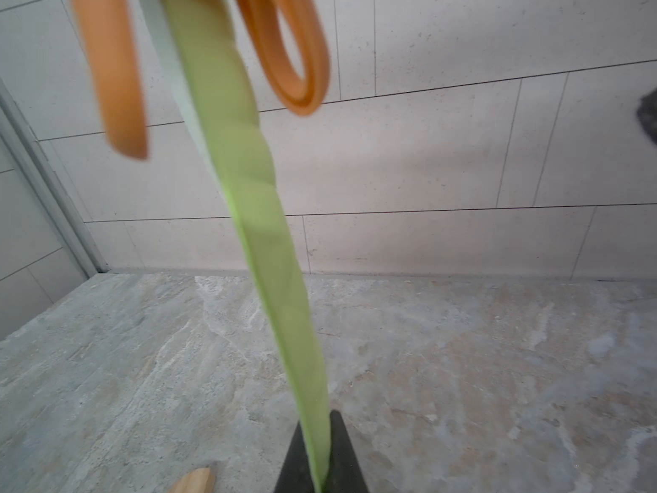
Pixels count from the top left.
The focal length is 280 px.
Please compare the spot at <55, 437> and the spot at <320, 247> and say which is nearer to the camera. The spot at <55, 437>.
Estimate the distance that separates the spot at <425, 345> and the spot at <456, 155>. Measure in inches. About 7.6 inches.
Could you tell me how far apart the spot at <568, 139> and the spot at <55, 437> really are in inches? About 21.1 inches.
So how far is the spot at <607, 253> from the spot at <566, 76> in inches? About 7.5 inches.
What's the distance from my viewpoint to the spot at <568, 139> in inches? About 11.4 inches.
